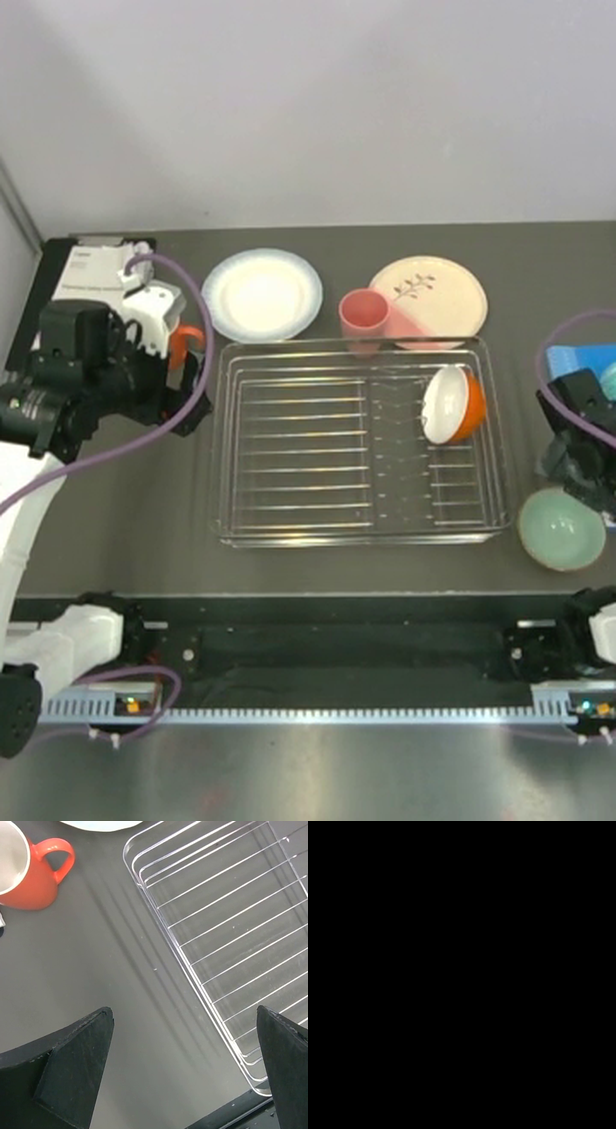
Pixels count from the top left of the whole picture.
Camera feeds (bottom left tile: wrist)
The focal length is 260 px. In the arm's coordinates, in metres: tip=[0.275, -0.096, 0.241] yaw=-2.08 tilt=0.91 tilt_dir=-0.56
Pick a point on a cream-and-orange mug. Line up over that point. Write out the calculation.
Cream-and-orange mug: pixel (7, 867)
Going straight down, the gripper lands at: (174, 998)
Offset right in the picture ≈ -0.217 m
Offset up in the picture ≈ 0.170 m
Picture right, in the arm's axes = (cos(yaw), sin(yaw)) = (cos(-2.08), sin(-2.08)) = (-0.487, -0.873)
Picture up, in the arm's axes = (-sin(yaw), cos(yaw)) = (0.873, -0.487)
Move = offset right × picture right + offset up × picture up = -0.217 × (-0.487, -0.873) + 0.170 × (0.873, -0.487) = (0.254, 0.107) m
New position = tip + move = (0.275, -0.096) + (0.254, 0.107) = (0.529, 0.011) m
Distance to move = √(0.254² + 0.107²) = 0.276 m
Already lined up (within 0.02 m)? 0.276 ≥ 0.02, so no
